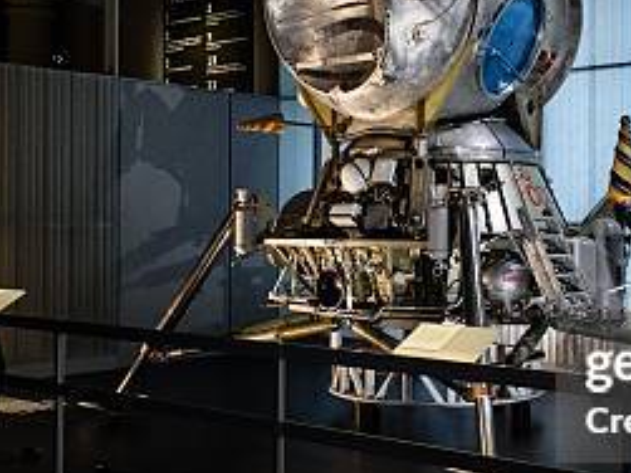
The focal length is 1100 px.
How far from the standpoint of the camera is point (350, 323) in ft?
19.5

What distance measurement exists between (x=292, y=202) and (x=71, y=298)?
4.30 meters

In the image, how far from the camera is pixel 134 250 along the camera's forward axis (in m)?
10.7

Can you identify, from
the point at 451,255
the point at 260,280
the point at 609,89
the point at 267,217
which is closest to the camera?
the point at 451,255

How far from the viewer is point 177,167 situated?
1097cm

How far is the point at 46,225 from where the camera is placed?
996 cm

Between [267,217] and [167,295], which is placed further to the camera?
[167,295]

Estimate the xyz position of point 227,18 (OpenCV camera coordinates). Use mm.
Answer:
(-1078, -2691, 13698)

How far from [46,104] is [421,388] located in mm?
4604

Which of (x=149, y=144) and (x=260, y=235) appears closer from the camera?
(x=260, y=235)

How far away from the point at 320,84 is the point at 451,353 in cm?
234

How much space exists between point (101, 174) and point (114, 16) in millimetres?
1583

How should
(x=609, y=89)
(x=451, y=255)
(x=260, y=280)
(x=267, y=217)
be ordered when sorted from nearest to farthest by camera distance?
(x=451, y=255)
(x=267, y=217)
(x=609, y=89)
(x=260, y=280)

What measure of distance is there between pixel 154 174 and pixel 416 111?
17.9 ft

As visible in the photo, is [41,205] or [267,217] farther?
[41,205]

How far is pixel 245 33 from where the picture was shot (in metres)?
13.5

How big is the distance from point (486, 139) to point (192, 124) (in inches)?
221

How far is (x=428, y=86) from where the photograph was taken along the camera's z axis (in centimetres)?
558

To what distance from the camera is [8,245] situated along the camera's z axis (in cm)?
969

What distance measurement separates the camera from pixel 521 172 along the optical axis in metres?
6.03

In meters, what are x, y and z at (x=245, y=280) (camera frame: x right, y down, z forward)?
(-0.73, 0.46, 11.71)

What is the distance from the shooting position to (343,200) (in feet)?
19.5

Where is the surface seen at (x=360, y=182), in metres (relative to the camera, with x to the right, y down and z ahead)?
(0.25, -0.30, 6.00)
